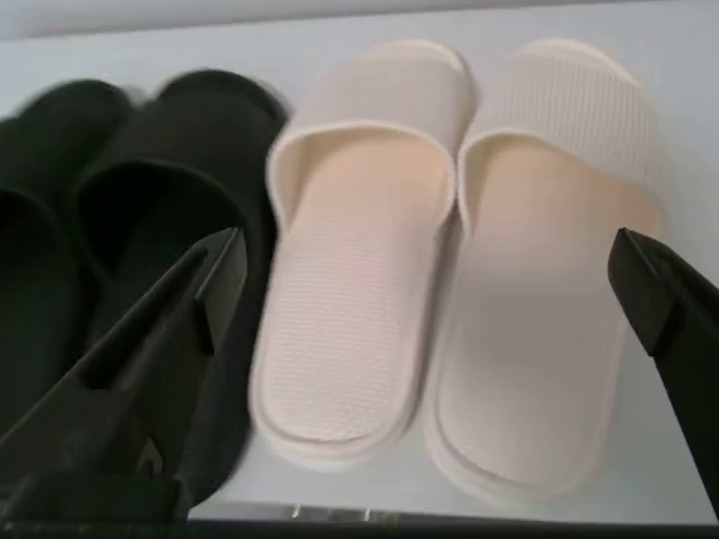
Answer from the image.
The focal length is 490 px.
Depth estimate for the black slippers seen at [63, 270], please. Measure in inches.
11.9 in, roughly.

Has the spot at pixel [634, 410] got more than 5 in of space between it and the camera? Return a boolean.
true

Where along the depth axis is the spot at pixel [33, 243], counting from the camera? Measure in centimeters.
Roughly 31.1 cm.

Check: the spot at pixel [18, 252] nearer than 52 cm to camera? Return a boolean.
true

